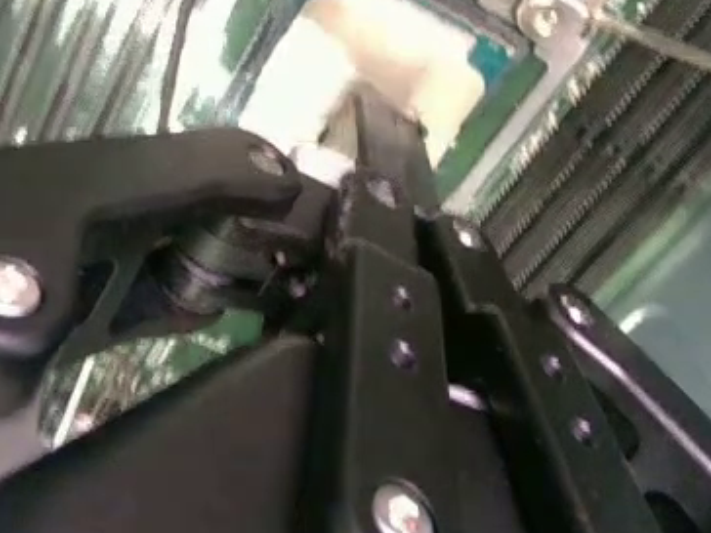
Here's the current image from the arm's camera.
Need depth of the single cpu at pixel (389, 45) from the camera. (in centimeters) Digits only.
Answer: 15.6
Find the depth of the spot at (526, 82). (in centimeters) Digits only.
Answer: 17.0
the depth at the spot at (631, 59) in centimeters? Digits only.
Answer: 16.8
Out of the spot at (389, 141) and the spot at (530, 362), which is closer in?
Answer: spot at (530, 362)
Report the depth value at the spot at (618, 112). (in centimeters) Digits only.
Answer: 17.6
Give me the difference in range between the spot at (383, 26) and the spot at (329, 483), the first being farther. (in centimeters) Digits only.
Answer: 8.8
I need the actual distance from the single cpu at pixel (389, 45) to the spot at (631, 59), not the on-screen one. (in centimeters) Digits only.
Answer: 5.5
